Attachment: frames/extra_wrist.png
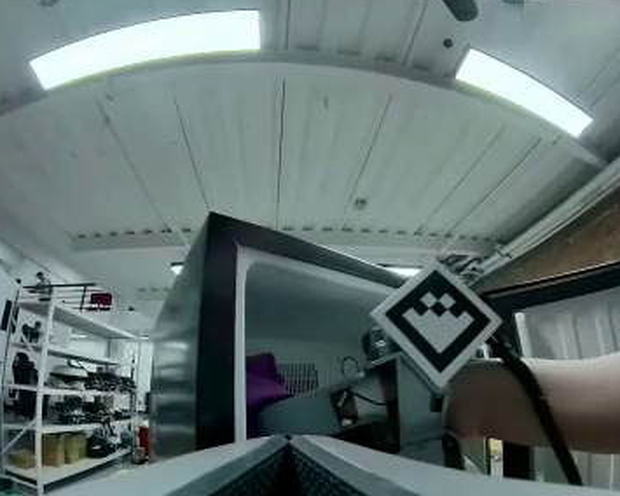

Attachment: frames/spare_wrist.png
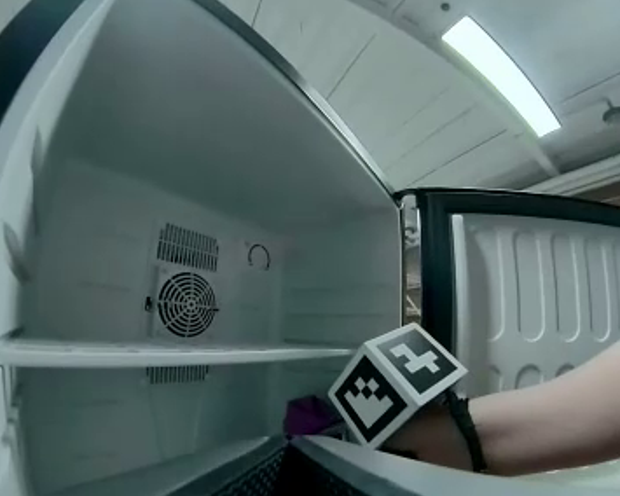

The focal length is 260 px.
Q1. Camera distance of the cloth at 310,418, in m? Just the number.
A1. 0.27

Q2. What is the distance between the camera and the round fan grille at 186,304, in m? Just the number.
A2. 0.30

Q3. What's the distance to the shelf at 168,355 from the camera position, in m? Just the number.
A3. 0.12

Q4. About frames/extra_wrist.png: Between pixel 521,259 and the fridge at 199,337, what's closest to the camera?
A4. fridge at 199,337

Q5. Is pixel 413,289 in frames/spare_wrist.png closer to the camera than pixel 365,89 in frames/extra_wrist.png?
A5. Yes

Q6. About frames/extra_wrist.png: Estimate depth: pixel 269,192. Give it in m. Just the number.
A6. 2.57

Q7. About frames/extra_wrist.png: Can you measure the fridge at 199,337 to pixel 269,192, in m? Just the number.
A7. 2.53

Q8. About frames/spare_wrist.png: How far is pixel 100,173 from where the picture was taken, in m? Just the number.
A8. 0.25

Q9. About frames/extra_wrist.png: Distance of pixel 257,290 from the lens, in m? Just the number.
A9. 0.22

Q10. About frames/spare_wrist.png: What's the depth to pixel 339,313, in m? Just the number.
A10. 0.37

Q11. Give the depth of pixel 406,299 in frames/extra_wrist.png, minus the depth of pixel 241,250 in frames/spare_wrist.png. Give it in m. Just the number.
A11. -0.23

